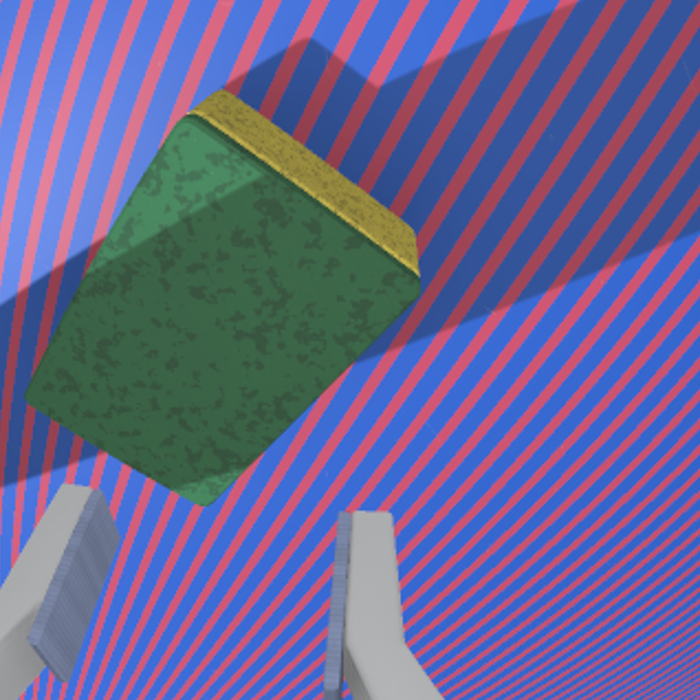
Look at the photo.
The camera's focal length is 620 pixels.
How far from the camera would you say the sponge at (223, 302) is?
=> The sponge at (223, 302) sits about 157 mm away.
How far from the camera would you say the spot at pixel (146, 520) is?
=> The spot at pixel (146, 520) sits about 267 mm away.
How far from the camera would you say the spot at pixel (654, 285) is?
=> The spot at pixel (654, 285) sits about 187 mm away.
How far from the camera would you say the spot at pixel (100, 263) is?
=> The spot at pixel (100, 263) sits about 152 mm away.
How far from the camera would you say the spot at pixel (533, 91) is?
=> The spot at pixel (533, 91) sits about 155 mm away.
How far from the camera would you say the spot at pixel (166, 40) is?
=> The spot at pixel (166, 40) sits about 151 mm away.
